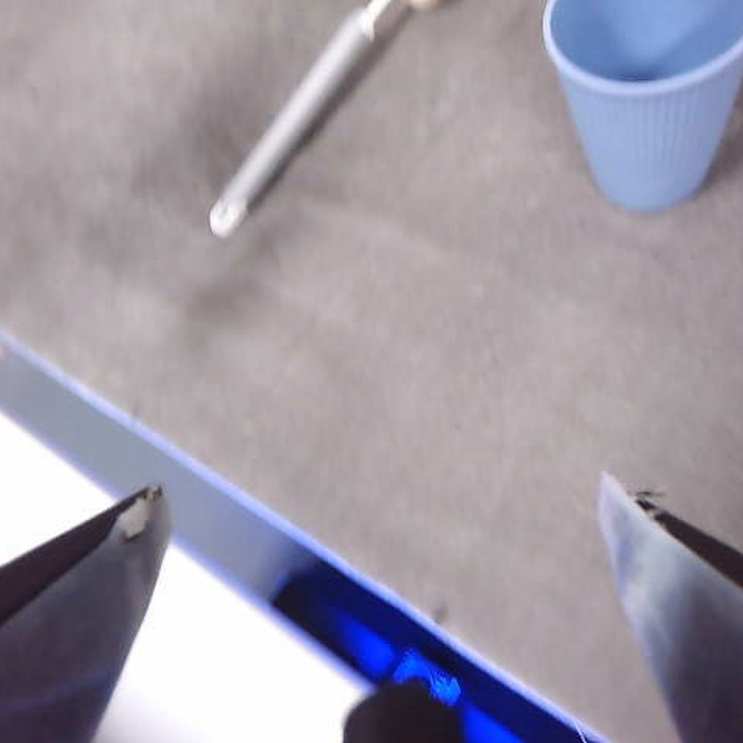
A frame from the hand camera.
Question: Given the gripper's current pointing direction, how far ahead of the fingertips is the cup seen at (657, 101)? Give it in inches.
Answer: 7.1 inches from the fingertips.

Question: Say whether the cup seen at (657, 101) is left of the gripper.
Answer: No

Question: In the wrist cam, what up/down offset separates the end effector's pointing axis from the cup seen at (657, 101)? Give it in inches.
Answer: Jog 2.8 inches up.

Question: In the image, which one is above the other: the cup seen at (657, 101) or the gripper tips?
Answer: In the image, the cup seen at (657, 101) is above the gripper tips.

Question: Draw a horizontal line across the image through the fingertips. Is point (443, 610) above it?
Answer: No.

